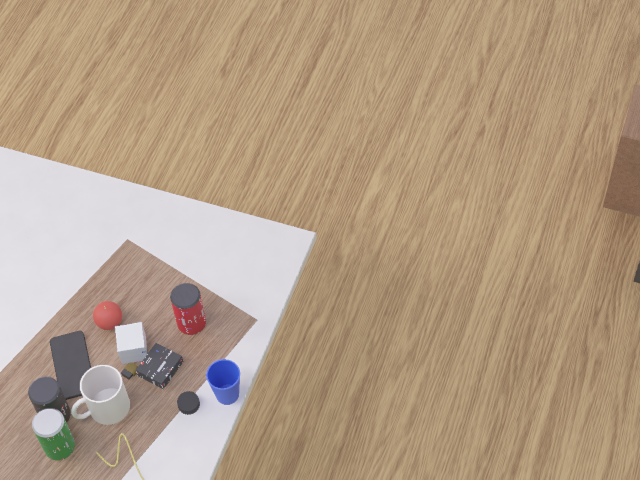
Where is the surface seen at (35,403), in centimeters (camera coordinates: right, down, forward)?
(-58.9, 33.8, 260.9)

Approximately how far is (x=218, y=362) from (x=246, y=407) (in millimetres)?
798

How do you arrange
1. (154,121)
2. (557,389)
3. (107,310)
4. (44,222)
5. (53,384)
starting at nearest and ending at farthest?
(53,384)
(107,310)
(44,222)
(557,389)
(154,121)

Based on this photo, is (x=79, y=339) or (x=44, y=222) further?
(x=44, y=222)

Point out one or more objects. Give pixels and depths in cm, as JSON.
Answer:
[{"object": "cap", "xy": [188, 402], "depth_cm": 270.8}, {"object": "can", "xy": [53, 434], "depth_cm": 256.7}]

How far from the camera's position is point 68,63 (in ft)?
13.734

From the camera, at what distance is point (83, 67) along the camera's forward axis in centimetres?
417.4

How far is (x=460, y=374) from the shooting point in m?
3.485

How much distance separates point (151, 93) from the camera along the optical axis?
4099 mm

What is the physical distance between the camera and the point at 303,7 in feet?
14.072

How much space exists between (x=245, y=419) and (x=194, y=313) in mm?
760

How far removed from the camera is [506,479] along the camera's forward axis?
3.307 m

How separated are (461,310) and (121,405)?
124.9 centimetres

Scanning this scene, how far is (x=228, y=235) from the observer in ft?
9.748

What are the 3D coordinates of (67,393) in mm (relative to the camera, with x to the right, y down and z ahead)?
(-549, 334, 2743)

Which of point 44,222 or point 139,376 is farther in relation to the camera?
point 44,222

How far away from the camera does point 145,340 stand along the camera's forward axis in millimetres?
2798

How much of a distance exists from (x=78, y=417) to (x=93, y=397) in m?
0.077
